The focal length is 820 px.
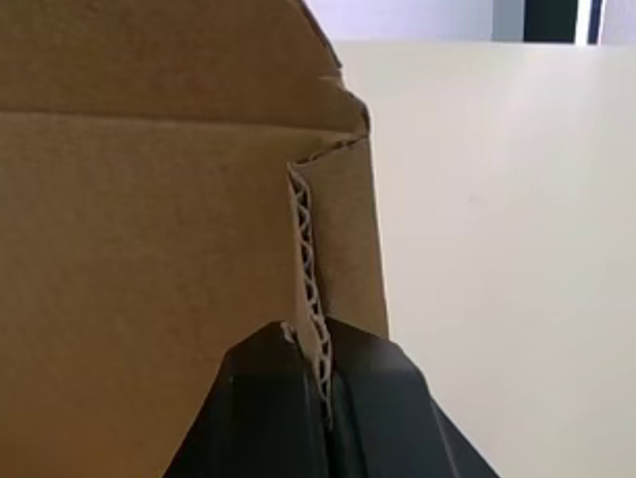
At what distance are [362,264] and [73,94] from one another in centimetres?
3.9

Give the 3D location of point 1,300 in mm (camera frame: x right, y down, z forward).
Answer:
(-54, 10, 133)

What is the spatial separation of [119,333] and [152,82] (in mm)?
54

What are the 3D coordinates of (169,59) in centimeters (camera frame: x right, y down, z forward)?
(-1.6, -1.9, 8.4)

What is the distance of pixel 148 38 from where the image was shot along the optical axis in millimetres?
82

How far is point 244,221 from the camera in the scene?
100mm

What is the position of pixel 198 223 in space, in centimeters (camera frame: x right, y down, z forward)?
(-1.5, -0.2, 10.3)

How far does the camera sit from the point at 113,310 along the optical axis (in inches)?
4.90

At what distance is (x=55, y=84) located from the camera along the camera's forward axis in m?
0.091

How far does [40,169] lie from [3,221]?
1.6cm

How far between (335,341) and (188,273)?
0.114 feet

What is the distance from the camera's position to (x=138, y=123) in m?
0.094

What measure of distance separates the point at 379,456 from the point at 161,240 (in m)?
0.051

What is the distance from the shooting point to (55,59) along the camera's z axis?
0.088 m

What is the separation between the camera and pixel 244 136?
0.090 metres

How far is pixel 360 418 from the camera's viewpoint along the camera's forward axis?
7.2 centimetres

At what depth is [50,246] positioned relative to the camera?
0.386 ft
